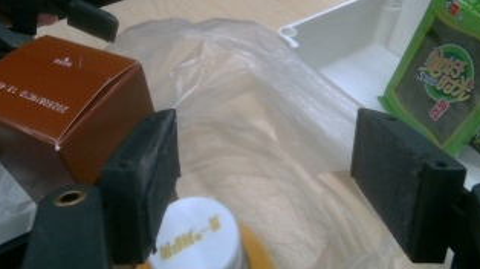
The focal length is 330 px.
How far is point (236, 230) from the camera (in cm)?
10.5
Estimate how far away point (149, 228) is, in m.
0.07
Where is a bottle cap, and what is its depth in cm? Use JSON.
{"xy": [197, 259], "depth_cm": 9.8}
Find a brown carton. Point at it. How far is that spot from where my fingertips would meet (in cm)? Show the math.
Where the fingertips would meet: at (263, 130), depth ≈ 11.2 cm
Brown carton: at (54, 106), depth ≈ 11.4 cm
Ahead = object depth - fingertip depth = 11.4 - 11.2 = 0.2 cm
Right of the fingertips ≈ -7.2 cm
Down from the fingertips ≈ -0.8 cm
Distance = √(ahead² + right² + down²) = √(0.2² + (-7.2)² + (-0.8)²) = 7.2 cm
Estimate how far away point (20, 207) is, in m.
0.24
